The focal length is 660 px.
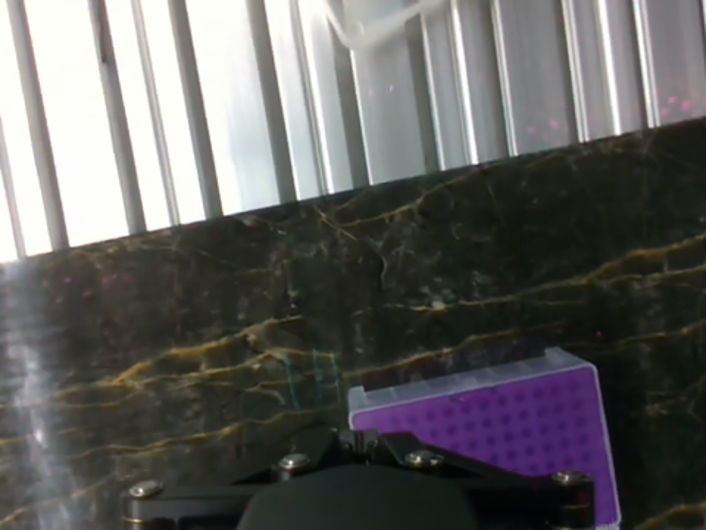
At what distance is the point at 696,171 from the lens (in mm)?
361

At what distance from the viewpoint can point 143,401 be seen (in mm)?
358

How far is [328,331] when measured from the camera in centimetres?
35.9

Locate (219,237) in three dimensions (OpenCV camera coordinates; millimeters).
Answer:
(-70, -14, 353)

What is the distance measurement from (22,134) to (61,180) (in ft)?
0.097

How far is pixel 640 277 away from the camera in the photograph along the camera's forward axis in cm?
36.4

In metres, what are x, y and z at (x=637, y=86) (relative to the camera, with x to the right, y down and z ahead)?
(0.155, -0.097, 0.359)

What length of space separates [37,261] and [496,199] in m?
0.244

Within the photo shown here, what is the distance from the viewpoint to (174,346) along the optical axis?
1.169ft

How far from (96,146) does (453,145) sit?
18.8 centimetres

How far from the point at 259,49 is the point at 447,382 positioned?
19.9cm

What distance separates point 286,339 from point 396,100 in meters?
0.141

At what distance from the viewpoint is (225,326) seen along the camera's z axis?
1.170ft

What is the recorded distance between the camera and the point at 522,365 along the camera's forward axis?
0.346 meters

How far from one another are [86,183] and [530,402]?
0.827ft

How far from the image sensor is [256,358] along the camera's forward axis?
1.177ft

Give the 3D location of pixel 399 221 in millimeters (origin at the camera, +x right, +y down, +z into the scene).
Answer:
(25, -23, 357)

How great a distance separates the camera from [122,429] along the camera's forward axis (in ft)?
1.175
